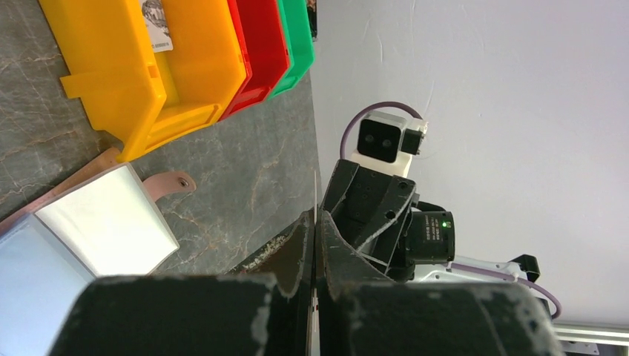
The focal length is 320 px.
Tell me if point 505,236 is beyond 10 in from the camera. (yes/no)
Yes.

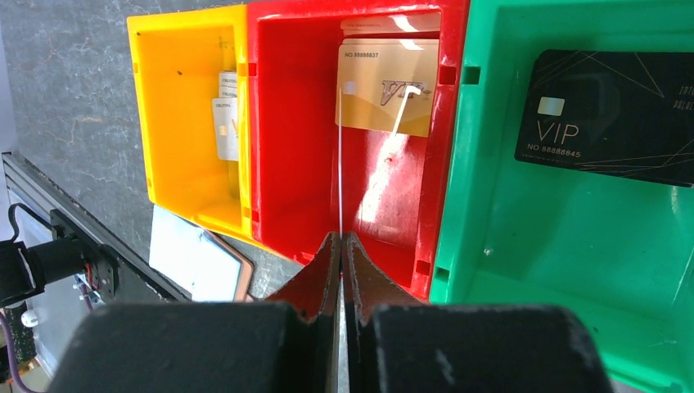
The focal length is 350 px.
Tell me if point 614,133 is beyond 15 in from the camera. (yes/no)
No.

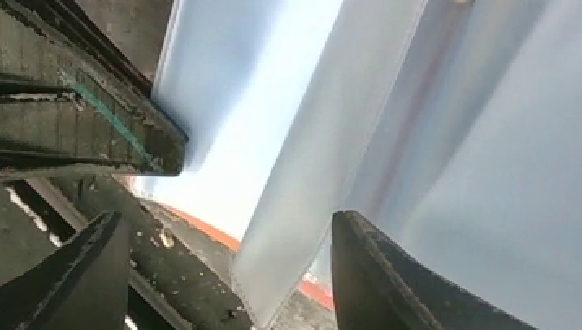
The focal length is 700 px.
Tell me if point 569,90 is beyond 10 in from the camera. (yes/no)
No.

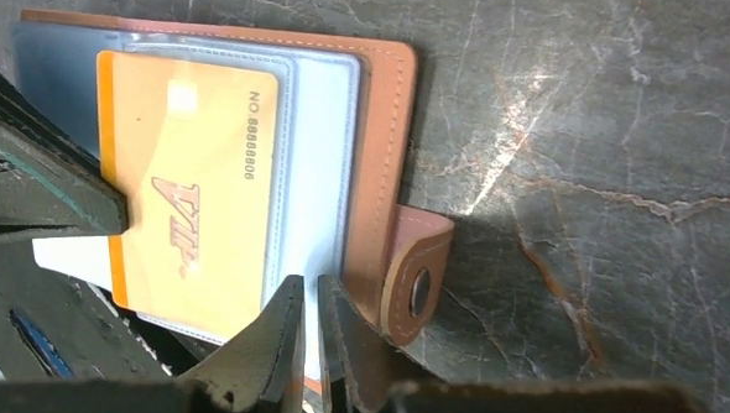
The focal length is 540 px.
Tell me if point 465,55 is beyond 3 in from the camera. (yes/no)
Yes.

